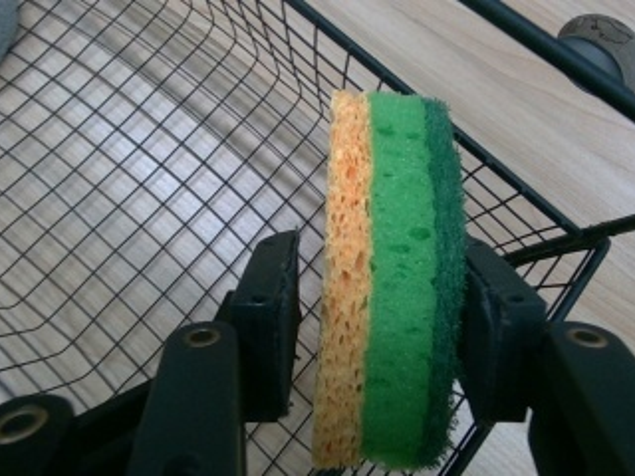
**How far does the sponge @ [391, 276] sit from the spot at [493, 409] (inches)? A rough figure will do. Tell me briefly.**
Around 1 inch, point to point.

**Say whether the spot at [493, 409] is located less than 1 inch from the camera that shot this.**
no

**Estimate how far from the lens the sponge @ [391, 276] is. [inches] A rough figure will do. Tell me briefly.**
Depth: 3 inches.

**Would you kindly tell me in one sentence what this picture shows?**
The picture shows a black gripper holding an orange and green sponge over a black wire basket on a light wood-grain surface.

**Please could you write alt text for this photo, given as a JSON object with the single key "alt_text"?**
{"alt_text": "A black gripper holding a layered orange and green sponge above a black wire mesh basket on a light wood-grain surface."}

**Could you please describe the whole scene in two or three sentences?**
A black gripper is holding a sponge with an orange, porous layer, a bright green layer and a dark green scrubbing layer. Beneath it is a black wire basket resting on a light wood-grain surface. A rounded grey object is partly visible in the top right corner, and a bit of something grey shows at the top left edge.

